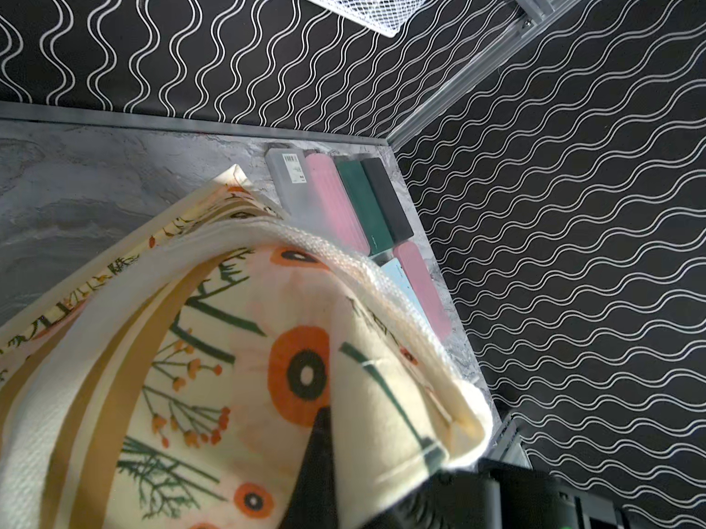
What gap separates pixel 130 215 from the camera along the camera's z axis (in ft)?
1.26

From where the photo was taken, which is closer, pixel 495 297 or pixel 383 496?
pixel 383 496

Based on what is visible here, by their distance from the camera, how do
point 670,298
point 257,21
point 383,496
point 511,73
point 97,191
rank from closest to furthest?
point 383,496, point 97,191, point 257,21, point 670,298, point 511,73

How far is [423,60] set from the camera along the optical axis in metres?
0.62

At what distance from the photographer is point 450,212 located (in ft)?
2.69

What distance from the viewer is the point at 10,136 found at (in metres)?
0.33

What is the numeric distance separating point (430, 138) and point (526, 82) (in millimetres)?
241

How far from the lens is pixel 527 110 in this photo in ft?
2.15

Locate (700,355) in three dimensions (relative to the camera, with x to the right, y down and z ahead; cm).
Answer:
(58.8, 14.4, 54.4)

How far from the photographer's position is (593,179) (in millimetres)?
601

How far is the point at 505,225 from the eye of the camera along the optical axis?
0.73 m

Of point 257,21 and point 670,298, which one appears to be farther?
point 670,298

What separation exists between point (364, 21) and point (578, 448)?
2.851 ft

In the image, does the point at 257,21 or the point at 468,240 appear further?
the point at 468,240

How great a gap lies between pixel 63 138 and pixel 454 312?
770mm

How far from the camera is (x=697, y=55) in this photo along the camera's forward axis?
1.591 ft

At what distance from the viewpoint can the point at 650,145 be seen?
1.766 ft

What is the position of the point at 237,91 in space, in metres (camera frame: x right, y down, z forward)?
(-0.192, -0.268, 0.500)

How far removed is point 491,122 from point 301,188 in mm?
474

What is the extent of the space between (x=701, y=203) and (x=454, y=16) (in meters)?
0.50

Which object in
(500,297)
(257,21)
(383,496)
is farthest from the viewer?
(500,297)

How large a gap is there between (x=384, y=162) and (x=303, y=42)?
0.38 m

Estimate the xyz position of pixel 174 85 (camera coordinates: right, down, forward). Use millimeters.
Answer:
(-262, -245, 439)
